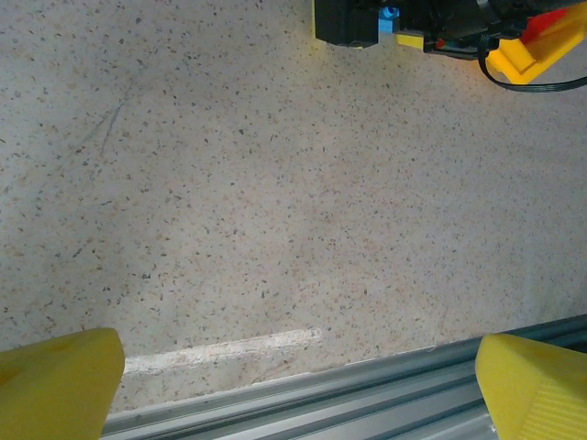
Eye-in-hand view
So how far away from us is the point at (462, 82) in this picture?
The depth is 15.2 inches.
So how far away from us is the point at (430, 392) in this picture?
The depth is 14.4 inches.
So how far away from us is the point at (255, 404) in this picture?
The depth is 10.8 inches.
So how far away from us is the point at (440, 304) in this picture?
The depth is 14.6 inches.
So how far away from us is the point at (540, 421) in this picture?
The depth is 2.8 inches.
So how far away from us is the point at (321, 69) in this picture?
The depth is 11.8 inches.
